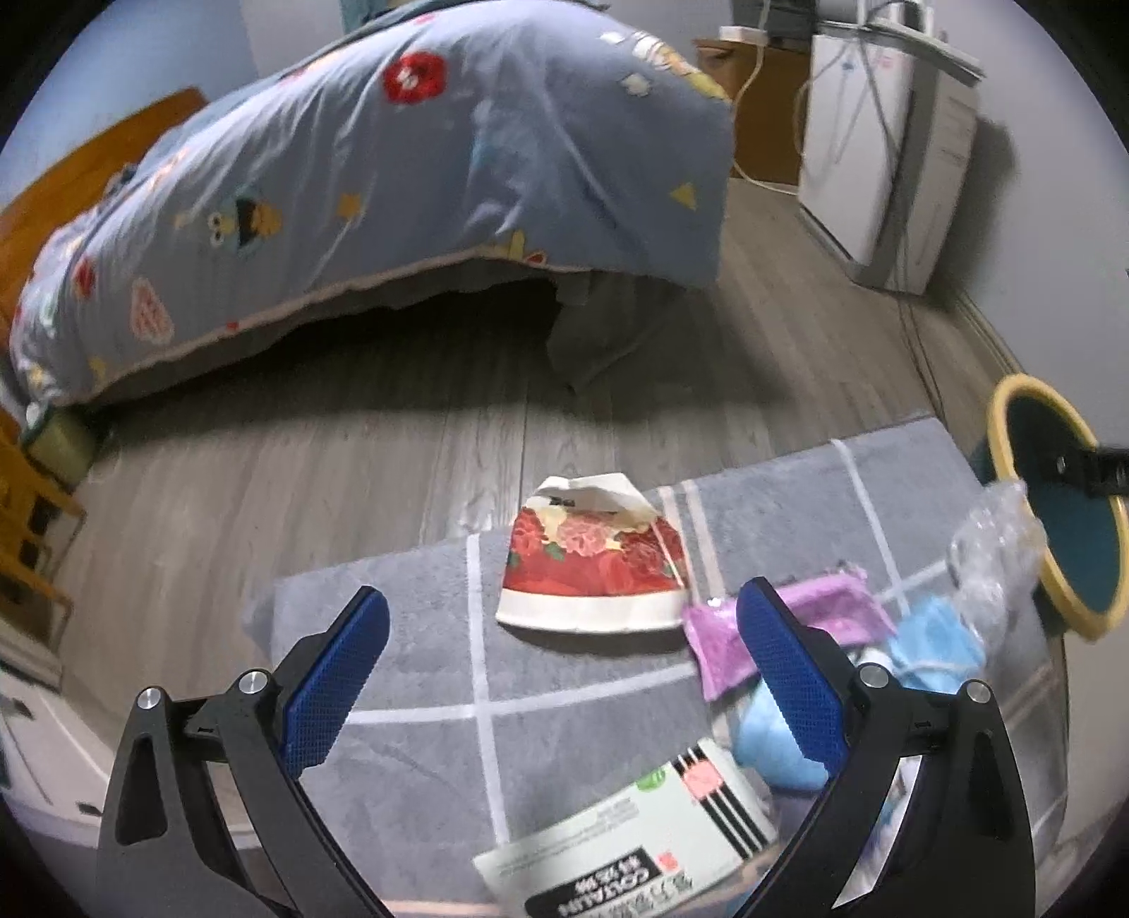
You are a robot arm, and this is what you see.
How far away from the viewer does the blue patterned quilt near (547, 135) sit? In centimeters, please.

35.8

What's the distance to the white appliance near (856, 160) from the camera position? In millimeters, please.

597

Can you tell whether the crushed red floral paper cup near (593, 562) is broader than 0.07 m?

Yes.

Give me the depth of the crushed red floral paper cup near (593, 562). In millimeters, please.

213

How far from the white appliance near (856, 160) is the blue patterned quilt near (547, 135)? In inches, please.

29.7

